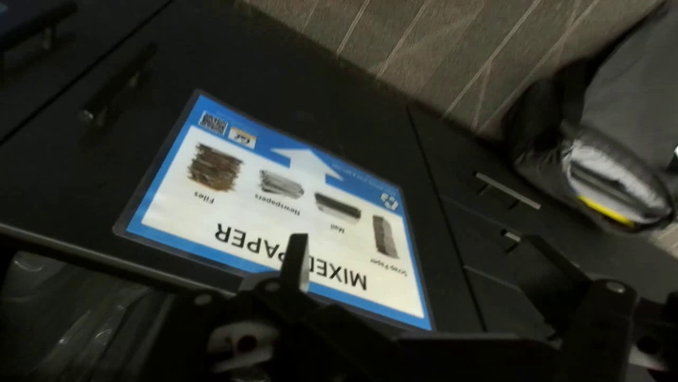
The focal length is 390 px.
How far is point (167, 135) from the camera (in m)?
0.360
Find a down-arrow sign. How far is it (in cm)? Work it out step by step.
Position in the image: (283, 213)
Endpoints: (162, 161), (413, 248)
Size in pixels = √((413 - 162)² + (248 - 161)²) = 266 px
Actual size ≈ 27.6 cm
Distance = focal length × actual size / size in pixels = 390 × 27.6 / 266 = 40.5 cm
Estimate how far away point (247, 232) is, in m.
0.332
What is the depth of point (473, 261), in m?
0.500
